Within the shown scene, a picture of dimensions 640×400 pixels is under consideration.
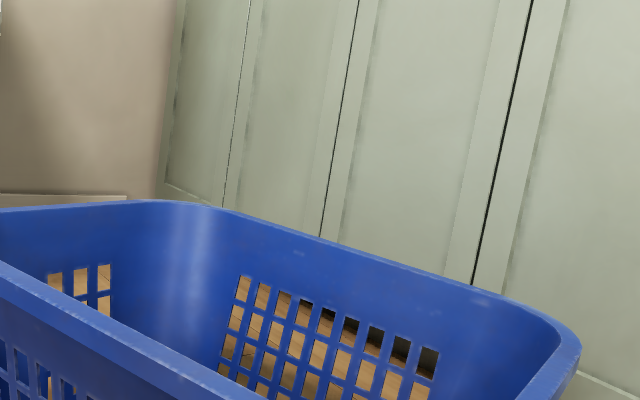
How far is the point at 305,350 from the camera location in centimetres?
74.2

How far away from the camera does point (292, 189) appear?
1250mm

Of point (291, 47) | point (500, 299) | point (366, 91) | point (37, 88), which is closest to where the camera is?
point (500, 299)

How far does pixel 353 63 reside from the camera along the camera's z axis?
1110mm

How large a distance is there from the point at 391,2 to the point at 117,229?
2.022 feet

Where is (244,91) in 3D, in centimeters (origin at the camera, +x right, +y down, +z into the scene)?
(-17.5, -25.1, 137.3)

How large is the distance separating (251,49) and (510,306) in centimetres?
93.5

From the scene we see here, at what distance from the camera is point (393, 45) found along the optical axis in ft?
3.430

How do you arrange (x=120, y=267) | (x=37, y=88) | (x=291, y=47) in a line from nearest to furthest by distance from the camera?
1. (x=120, y=267)
2. (x=291, y=47)
3. (x=37, y=88)

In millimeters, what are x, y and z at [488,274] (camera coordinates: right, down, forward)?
(254, 112, 895)

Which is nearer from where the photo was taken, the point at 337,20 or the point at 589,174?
the point at 589,174

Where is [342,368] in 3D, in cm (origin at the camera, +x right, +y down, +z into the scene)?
(3.9, 28.9, 101.8)

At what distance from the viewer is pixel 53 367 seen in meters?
0.478

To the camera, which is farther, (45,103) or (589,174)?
(45,103)

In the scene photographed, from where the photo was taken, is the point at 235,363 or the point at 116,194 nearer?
the point at 235,363

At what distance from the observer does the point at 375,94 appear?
3.532ft

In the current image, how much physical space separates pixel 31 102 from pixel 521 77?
1190mm

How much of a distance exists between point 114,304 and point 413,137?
545 mm

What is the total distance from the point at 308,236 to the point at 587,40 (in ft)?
1.492

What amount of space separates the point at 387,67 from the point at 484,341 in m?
0.578

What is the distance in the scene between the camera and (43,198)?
1.543m

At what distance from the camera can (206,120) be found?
1.507 m

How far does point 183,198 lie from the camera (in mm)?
1579
